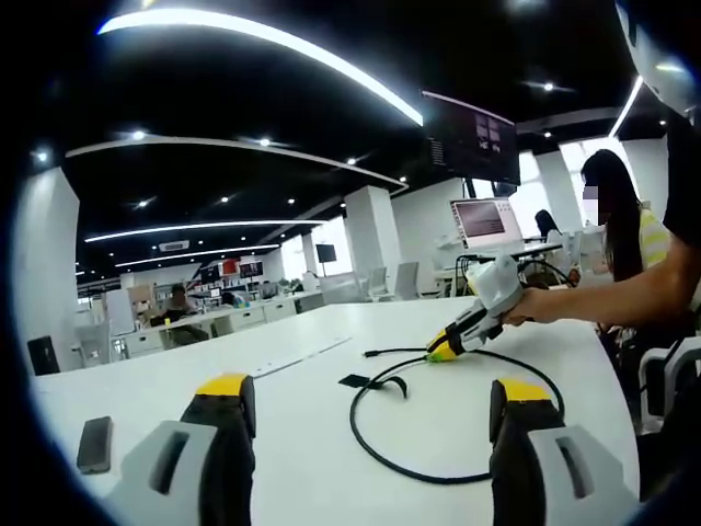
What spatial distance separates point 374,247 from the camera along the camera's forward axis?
14.593 ft

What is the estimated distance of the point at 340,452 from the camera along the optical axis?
0.182m

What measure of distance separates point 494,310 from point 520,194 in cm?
480.4

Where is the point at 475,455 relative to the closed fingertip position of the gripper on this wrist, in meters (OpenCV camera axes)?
(0.097, 0.114, 0.015)

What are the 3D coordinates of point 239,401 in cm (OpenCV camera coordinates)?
(-5.4, 5.4, 7.3)

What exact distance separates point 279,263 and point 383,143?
428.5cm

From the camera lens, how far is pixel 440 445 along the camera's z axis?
0.550ft

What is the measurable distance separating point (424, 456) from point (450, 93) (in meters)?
3.309

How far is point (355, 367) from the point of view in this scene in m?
0.409

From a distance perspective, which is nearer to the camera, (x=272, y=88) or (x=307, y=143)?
(x=272, y=88)

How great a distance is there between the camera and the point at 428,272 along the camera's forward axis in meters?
5.020

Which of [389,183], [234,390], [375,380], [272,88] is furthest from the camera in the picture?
[389,183]

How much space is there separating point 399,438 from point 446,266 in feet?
7.736

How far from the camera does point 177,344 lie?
2.040m

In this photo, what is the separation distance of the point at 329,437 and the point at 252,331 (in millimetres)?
812

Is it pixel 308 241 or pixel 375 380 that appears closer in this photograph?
pixel 375 380

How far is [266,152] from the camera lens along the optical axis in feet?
9.671

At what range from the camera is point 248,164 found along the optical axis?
10.068ft

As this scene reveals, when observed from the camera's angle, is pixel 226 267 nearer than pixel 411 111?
No

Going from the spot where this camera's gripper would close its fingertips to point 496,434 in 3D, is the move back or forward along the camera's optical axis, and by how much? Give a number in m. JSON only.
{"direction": "back", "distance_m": 0.058}

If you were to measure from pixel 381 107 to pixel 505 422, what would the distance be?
331.0 cm

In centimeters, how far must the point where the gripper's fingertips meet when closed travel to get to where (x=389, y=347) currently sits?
38.1

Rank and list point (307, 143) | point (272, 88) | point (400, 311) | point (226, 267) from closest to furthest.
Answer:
1. point (400, 311)
2. point (272, 88)
3. point (307, 143)
4. point (226, 267)

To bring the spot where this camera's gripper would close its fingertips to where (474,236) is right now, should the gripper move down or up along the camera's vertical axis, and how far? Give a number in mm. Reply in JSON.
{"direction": "up", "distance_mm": 189}

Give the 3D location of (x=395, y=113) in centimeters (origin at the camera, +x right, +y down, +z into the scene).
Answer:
(37.4, -217.7, 268.3)

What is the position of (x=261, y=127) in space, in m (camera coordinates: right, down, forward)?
(-1.386, -1.822, 2.326)

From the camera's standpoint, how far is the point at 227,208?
4.174m
